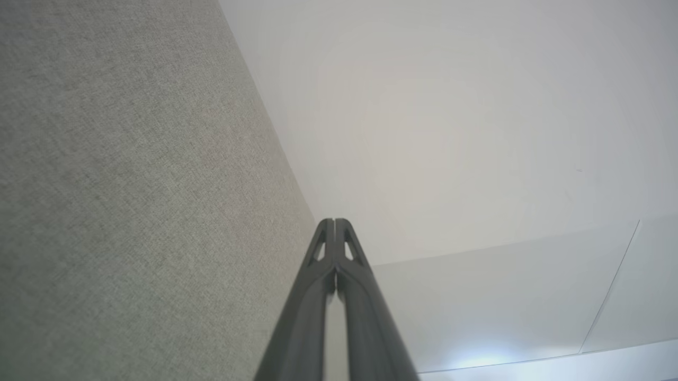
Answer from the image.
### What's the camera's distance to the spot at 495,24?
Depth: 448 millimeters.

### What is the depth value of the spot at 241,180?
Estimated at 265 millimeters.

### I need to know which of the spot at 300,237 and the spot at 324,188 is farther from the camera.
It's the spot at 324,188.

### The spot at 440,35 or the spot at 386,150: which one is nearer the camera?
The spot at 440,35, by the look of it.

### What's the depth to the spot at 394,252?
Approximately 814 millimeters.

### How much is the distance from the spot at 440,35 to the spot at 394,252?
598 millimeters

### Calculate the distance from the spot at 300,237 to the spot at 386,150.
Roughly 343 millimeters in a straight line.

